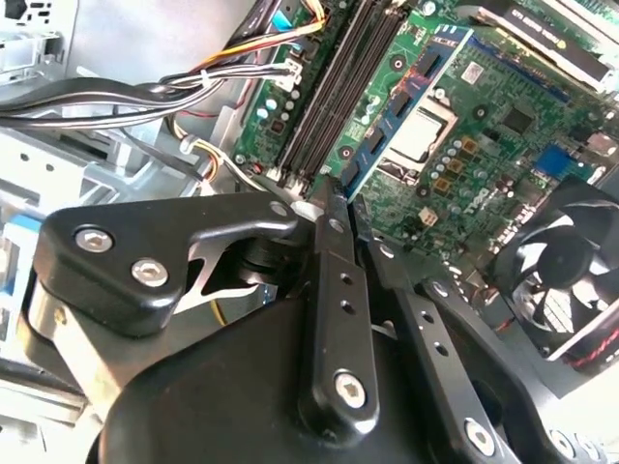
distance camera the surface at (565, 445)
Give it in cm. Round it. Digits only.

8

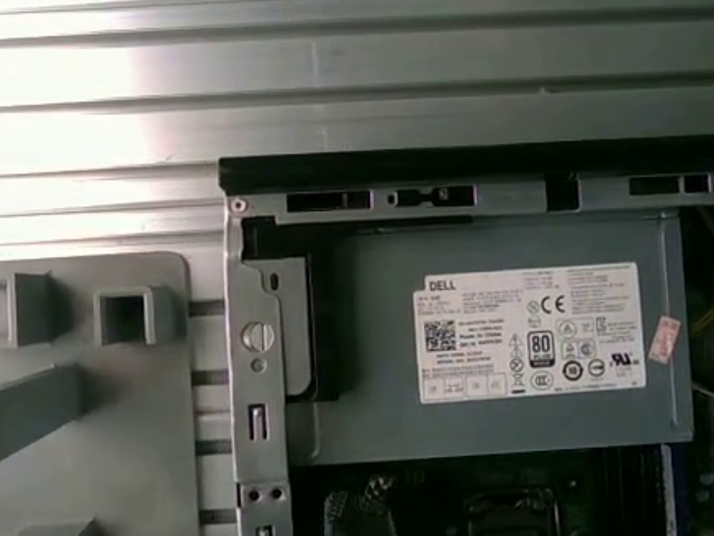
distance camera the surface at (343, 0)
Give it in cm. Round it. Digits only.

38

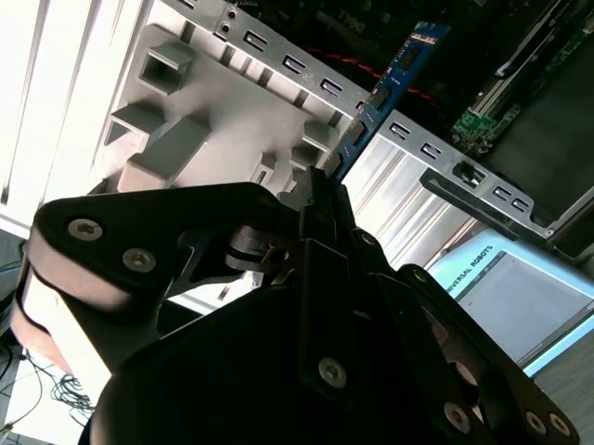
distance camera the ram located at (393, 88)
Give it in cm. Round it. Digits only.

15

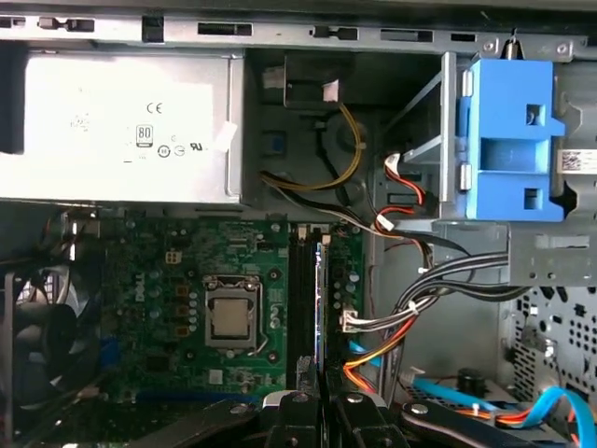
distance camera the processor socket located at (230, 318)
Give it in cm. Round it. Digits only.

33

